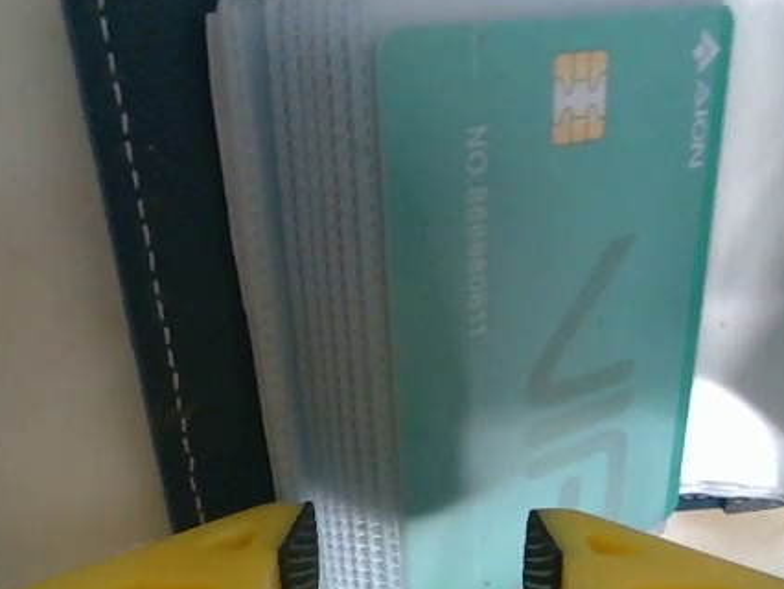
how to center the jaws on the teal-green plastic card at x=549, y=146? left or right, up or down, how much
Options: right 1.5 centimeters, then down 4.8 centimeters | right 1.5 centimeters, then up 4.8 centimeters
Answer:
right 1.5 centimeters, then up 4.8 centimeters
How far away from the viewer does the teal-green plastic card sit?
Options: 18.5 centimeters | 8.8 centimeters
Answer:
8.8 centimeters
